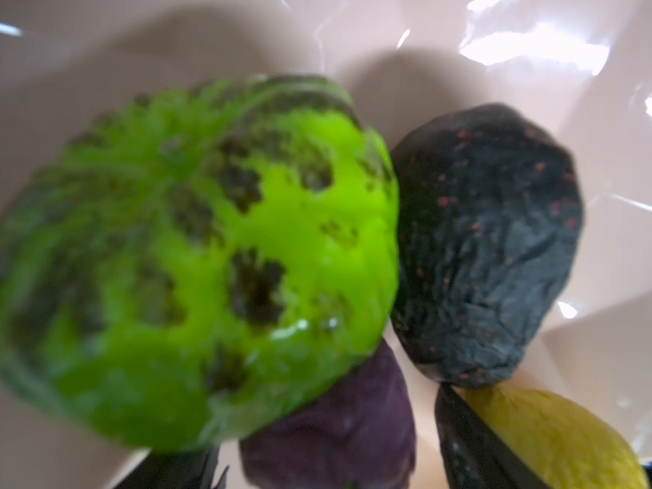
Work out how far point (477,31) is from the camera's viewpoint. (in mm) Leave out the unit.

70

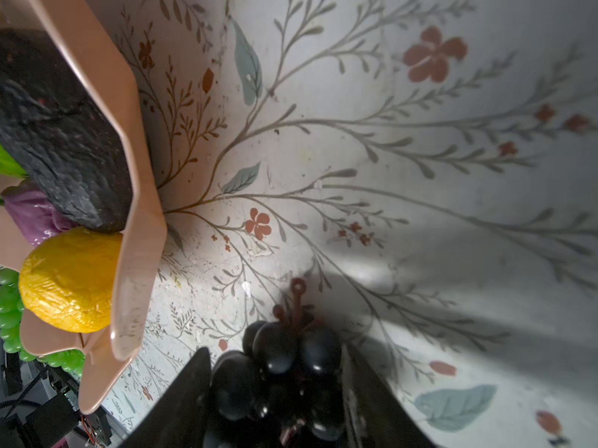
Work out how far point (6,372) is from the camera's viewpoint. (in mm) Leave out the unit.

467

